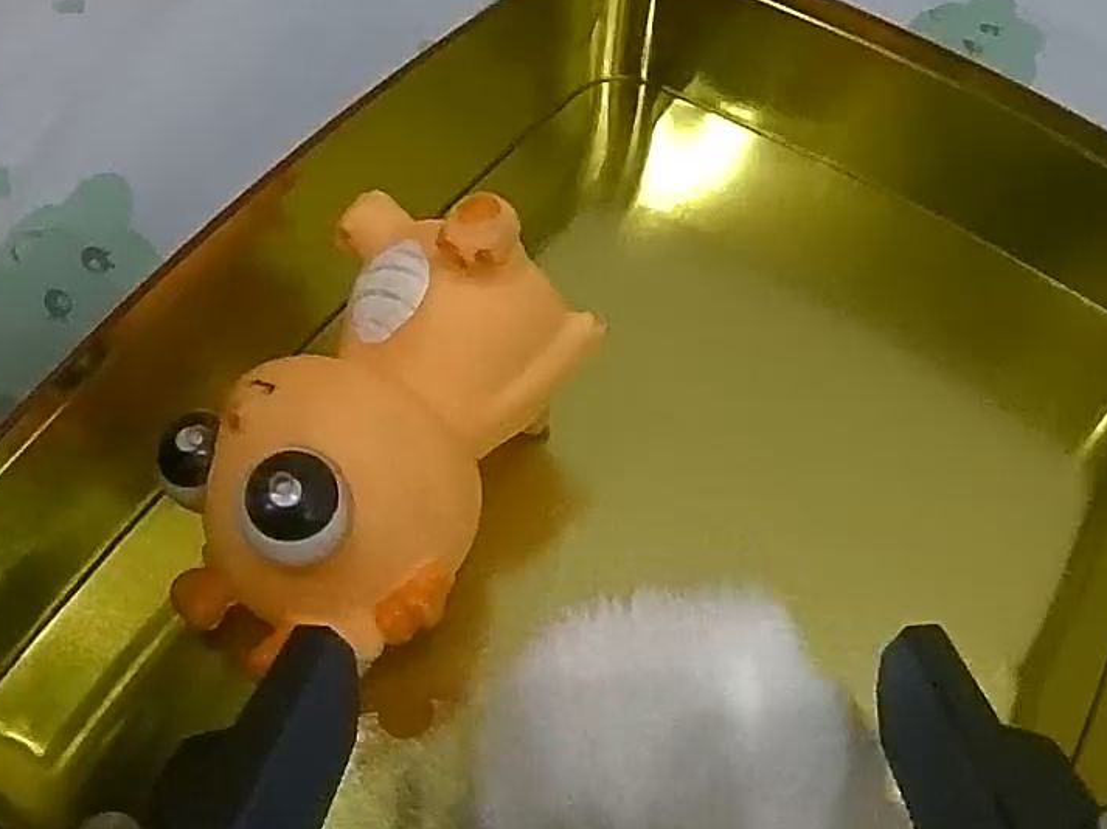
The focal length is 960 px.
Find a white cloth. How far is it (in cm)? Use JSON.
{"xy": [145, 36], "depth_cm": 25.9}
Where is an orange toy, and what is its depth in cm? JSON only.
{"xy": [334, 477], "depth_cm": 13.1}
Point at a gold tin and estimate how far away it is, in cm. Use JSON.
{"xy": [930, 351], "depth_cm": 21.1}
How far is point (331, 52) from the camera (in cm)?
25.7
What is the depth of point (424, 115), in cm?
18.8
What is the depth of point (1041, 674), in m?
0.170
